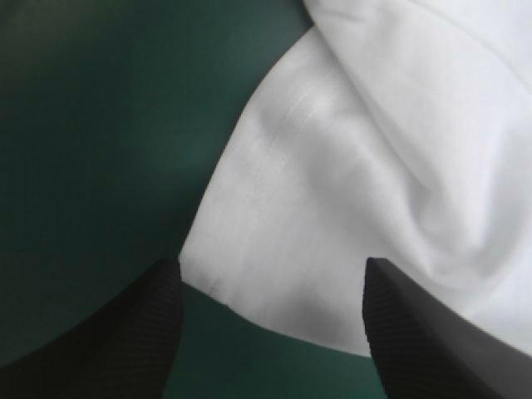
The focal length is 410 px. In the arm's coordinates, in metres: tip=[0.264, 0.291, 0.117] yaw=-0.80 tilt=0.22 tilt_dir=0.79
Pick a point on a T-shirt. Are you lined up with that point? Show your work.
T-shirt: pixel (332, 209)
Going straight down, the gripper lands at: (268, 259)
Offset right in the image ≈ 0.022 m
Offset up in the image ≈ 0.019 m
Image right, in the arm's axes = (cos(yaw), sin(yaw)) = (cos(-0.80), sin(-0.80)) = (0.697, -0.717)
Image up, in the arm's axes = (-sin(yaw), cos(yaw)) = (0.717, 0.697)
Move = offset right × image right + offset up × image up = 0.022 × (0.697, -0.717) + 0.019 × (0.717, 0.697) = (0.029, -0.003) m
Goal = tip + move = (0.264, 0.291) + (0.029, -0.003) = (0.293, 0.288) m
Length of the move = √(0.029² + (-0.003)²) = 0.029 m
Lined up (within 0.02 m)? 0.029 ≥ 0.02, so no
